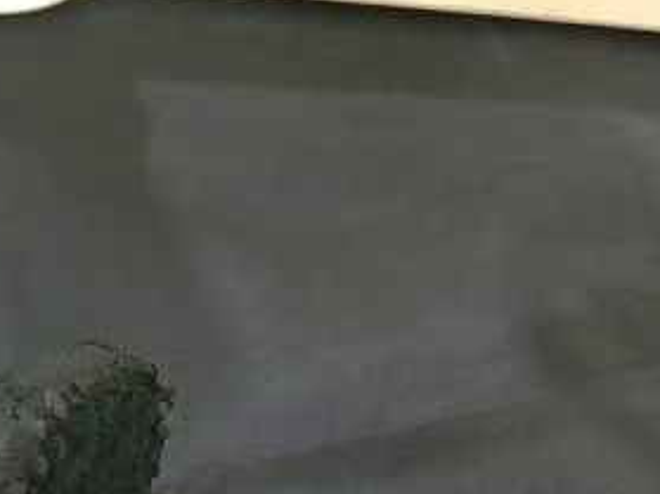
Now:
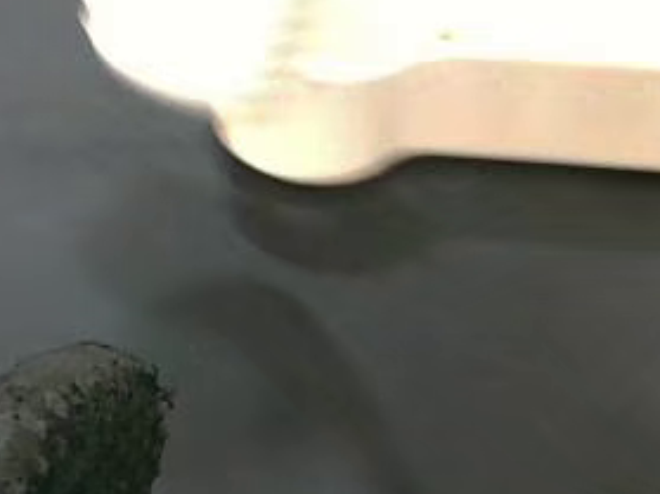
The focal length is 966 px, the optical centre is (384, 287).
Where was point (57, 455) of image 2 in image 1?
on the gripper
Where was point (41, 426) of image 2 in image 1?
on the gripper
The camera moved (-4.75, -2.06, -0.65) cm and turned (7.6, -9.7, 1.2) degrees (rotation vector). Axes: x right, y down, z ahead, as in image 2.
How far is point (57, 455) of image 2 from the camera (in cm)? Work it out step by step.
Same point in image 1: it moves with the camera, so can't triangulate
Depth ~ 7.6 cm
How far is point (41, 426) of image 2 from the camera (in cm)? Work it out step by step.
Same point in image 1: it moves with the camera, so can't triangulate
Depth ~ 7.5 cm
